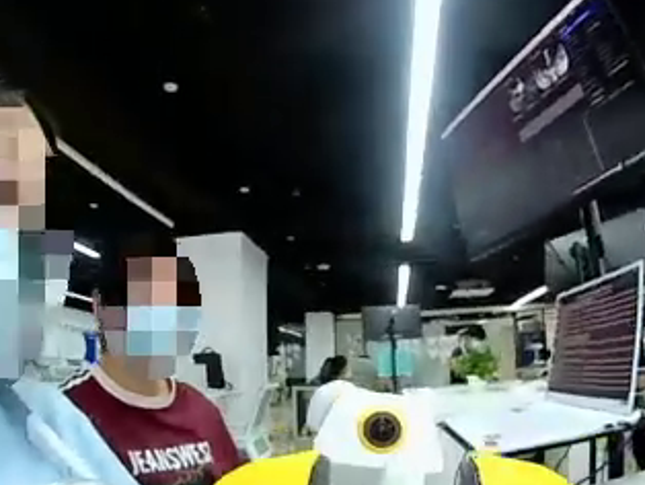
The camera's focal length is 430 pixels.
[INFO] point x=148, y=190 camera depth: 4.03 metres.
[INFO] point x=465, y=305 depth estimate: 5.39 metres.
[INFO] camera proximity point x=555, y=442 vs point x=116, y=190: Point x=555, y=442.
